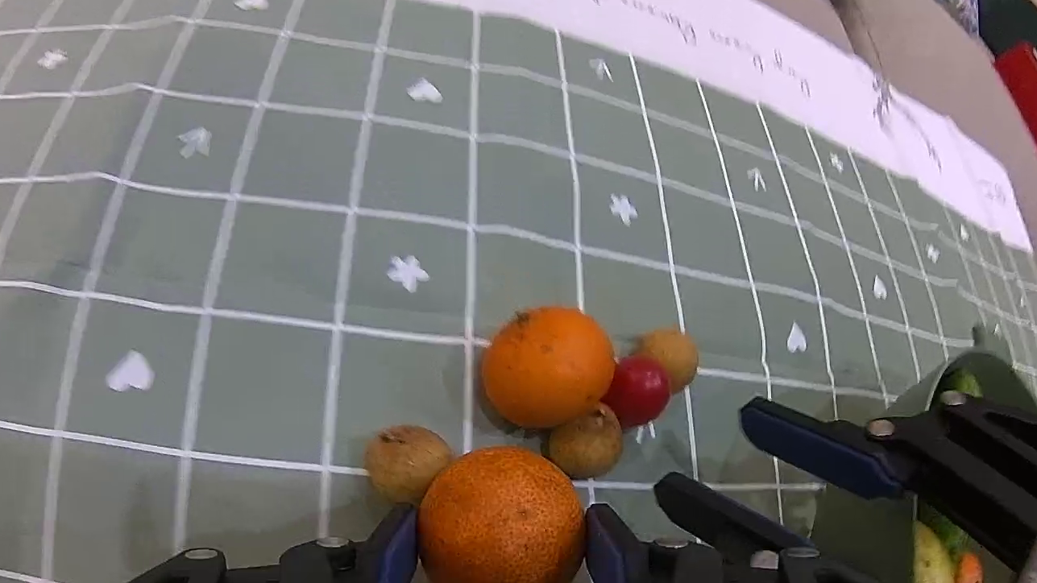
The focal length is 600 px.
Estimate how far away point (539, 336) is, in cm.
18.8
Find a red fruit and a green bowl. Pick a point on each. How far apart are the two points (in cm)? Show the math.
Red fruit: pixel (636, 394), depth ≈ 21.0 cm
Green bowl: pixel (865, 533), depth ≈ 18.6 cm
Gap across the image ≈ 9.9 cm
Depth gap = 21.0 − 18.6 = 2.4 cm
Distance = √(gap across the image² + depth gap²) = √(9.9² + 2.4²) = 10.2 cm
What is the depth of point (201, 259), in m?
0.194
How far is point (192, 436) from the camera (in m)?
0.176
